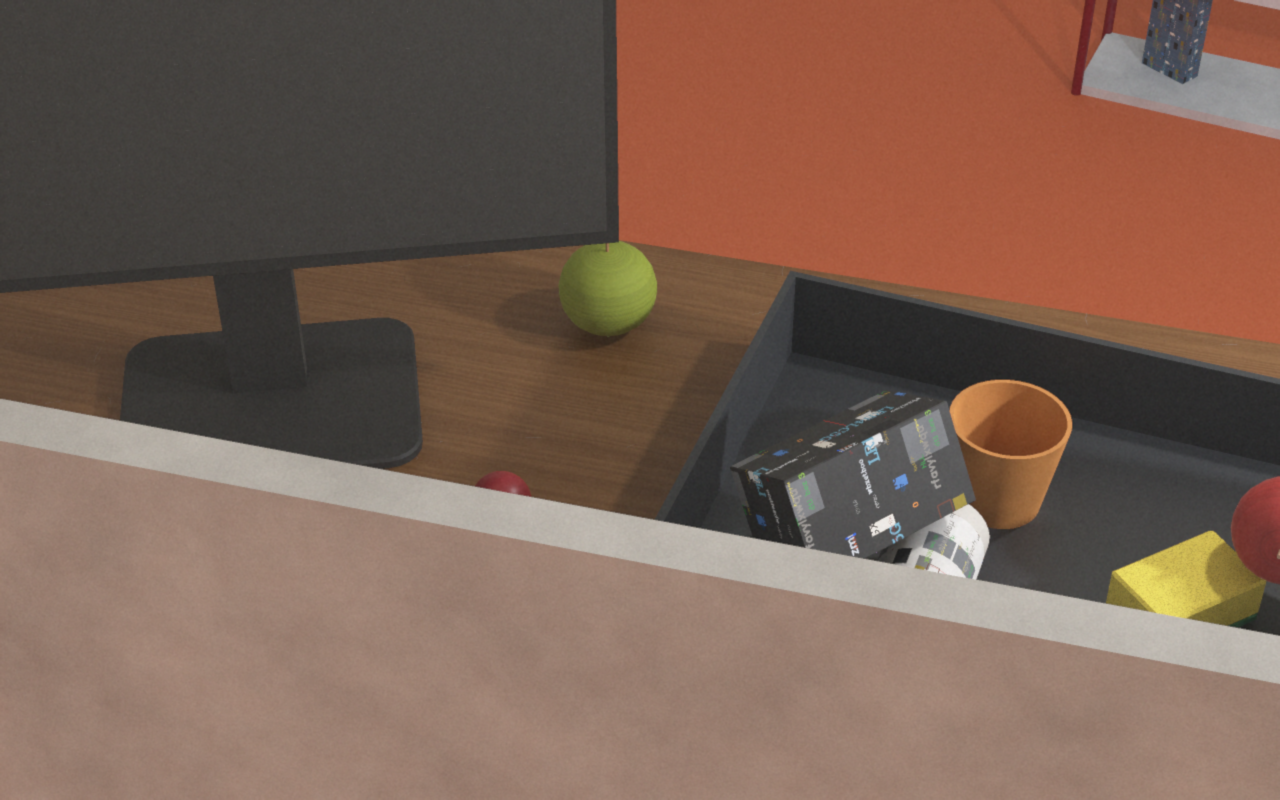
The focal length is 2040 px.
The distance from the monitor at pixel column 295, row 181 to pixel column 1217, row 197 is 2.03 metres.
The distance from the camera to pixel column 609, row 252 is 1.56 metres.
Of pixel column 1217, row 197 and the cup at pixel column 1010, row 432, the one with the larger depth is pixel column 1217, row 197.
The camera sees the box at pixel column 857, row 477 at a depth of 1.27 metres.
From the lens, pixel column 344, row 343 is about 1.57 metres away.
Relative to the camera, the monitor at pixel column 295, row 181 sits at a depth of 1.40 metres.
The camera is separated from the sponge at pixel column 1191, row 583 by 1.33 metres.
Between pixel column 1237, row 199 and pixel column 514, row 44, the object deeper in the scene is pixel column 1237, row 199.
